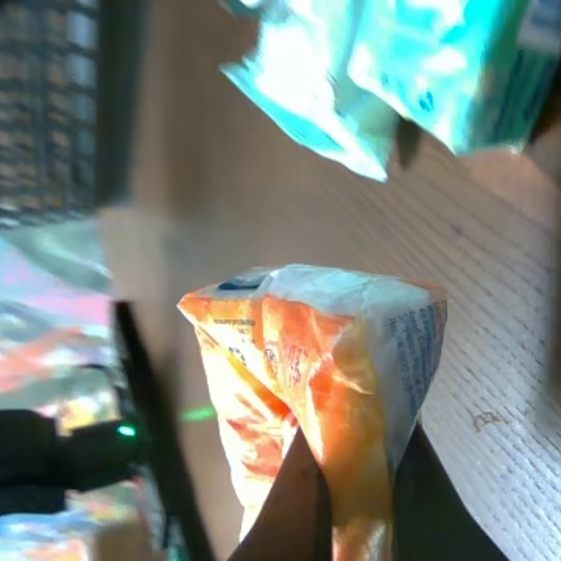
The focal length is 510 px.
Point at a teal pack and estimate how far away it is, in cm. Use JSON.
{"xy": [452, 56], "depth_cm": 11.3}
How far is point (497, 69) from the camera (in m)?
0.111
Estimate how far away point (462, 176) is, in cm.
15.3
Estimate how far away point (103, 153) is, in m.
0.527
